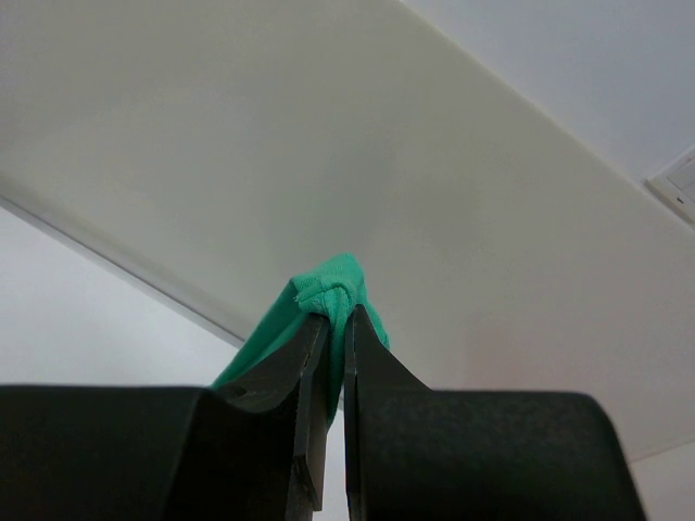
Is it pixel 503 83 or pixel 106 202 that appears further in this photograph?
pixel 106 202

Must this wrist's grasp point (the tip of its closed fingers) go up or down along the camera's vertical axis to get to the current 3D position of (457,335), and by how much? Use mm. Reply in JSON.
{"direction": "down", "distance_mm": 96}

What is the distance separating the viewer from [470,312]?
59.6 cm

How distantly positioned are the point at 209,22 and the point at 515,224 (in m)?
0.407

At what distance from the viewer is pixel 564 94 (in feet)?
1.431

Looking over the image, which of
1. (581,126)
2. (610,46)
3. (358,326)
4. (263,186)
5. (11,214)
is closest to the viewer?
(358,326)

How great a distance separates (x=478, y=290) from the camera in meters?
0.571

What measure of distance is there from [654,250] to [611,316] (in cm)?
10.7

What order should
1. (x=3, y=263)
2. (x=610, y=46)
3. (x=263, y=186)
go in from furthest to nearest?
(x=3, y=263), (x=263, y=186), (x=610, y=46)

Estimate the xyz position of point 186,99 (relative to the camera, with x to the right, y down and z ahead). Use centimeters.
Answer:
(-20.4, -18.9, 50.4)

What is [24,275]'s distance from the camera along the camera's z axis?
602 millimetres

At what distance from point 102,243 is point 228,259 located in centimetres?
22.2

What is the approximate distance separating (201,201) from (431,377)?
17.57 inches

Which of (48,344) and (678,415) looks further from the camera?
(678,415)

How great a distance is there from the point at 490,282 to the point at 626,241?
16.2 centimetres

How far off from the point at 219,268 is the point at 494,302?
41.0cm

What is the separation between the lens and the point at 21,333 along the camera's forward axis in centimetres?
55.3

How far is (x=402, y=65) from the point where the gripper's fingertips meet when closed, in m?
0.356

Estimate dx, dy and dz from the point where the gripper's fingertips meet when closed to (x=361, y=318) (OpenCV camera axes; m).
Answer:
(0.007, -0.001, -0.025)

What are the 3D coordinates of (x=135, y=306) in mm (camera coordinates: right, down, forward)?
(-348, 77, 664)

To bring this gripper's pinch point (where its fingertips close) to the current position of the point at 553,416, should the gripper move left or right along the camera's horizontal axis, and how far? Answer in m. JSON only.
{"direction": "right", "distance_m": 0.021}

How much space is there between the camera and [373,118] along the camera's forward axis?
1.535ft

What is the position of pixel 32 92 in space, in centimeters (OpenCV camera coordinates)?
(-42.3, -21.4, 54.8)

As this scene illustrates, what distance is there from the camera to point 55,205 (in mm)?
661

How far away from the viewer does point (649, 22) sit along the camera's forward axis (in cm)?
39.0

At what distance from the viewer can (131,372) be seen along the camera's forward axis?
597 millimetres

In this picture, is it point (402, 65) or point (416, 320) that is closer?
point (402, 65)
